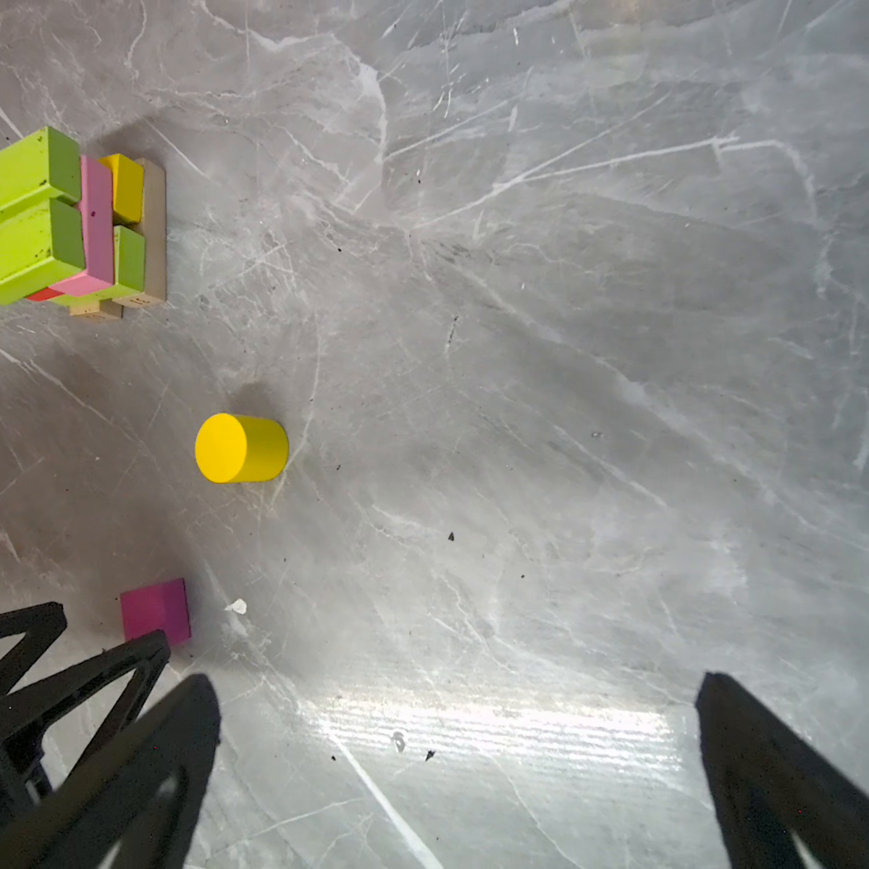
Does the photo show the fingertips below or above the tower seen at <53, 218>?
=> Below.
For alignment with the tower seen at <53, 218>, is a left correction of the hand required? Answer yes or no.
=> Yes.
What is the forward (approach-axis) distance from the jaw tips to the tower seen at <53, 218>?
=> 18.7 cm.
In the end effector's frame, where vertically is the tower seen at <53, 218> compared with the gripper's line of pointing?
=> Up: 6.4 cm.
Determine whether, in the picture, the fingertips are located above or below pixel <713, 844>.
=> Above.
